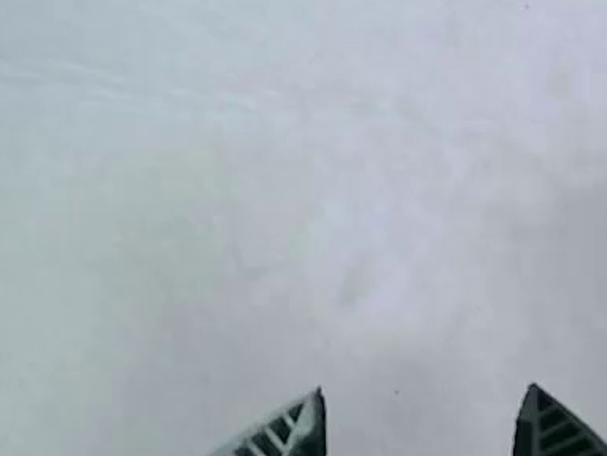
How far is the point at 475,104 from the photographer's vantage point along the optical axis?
19.2cm

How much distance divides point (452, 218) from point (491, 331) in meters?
0.03

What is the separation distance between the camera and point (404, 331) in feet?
0.57

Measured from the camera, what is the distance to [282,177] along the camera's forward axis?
0.652ft

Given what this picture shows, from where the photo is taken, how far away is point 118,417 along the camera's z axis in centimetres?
18.5

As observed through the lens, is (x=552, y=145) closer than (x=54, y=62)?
Yes

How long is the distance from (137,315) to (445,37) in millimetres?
113

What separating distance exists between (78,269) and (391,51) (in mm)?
106

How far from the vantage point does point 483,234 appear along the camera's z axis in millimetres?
179

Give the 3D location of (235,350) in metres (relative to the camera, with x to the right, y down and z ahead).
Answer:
(-0.017, 0.031, 0.184)

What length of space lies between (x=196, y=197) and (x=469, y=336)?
8.4 centimetres

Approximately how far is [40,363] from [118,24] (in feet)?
0.35

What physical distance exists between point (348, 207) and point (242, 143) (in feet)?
0.12

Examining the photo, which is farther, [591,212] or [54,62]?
[54,62]

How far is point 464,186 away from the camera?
7.27 inches

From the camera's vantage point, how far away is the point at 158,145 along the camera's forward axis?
0.21 meters

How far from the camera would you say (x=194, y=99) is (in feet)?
0.70

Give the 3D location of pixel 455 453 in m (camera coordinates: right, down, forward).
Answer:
(0.035, 0.052, 0.162)

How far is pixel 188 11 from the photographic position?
22.8cm

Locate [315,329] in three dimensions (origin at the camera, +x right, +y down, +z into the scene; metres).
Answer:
(0.003, 0.026, 0.181)

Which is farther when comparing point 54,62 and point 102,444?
point 54,62
